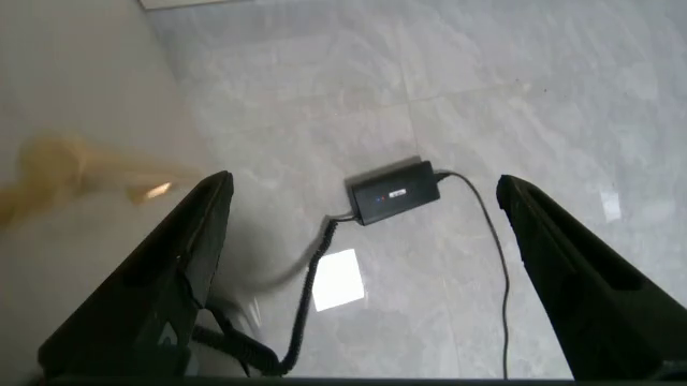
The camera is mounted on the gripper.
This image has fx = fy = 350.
(1) What's the spatial distance between point (x=259, y=253) and point (x=663, y=29) (centimetres)? Round it. Return JSON.
Solution: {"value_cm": 129}
(2) Along the viewing direction, how far away is point (x=259, y=253) (centimetres)? Round it. Return JSON.
Solution: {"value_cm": 79}
(3) For this image, is point (x=324, y=175) less than 100 centimeters away from the camera? Return JSON.
Solution: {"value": true}
(4) how far is point (x=287, y=257) from point (x=437, y=320) in real life
Use centimetres. Round it. Return JSON.
Solution: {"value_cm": 43}
(5) Can you estimate how far point (x=325, y=53) is from point (x=324, y=175) (centimetres)? Round it. Return JSON.
Solution: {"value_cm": 26}
(6) How far away from the viewer does point (x=663, y=29) sit (centimetres)? Round it. Return JSON.
Solution: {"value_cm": 99}
(7) What's the camera's distance to point (x=437, y=320) (centimetres)? Round it. Return JSON.
Solution: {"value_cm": 91}
